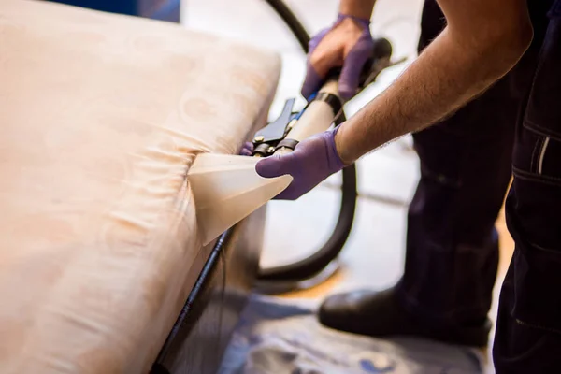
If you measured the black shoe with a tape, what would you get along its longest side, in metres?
0.30 m
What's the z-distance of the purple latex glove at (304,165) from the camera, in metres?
1.26 m
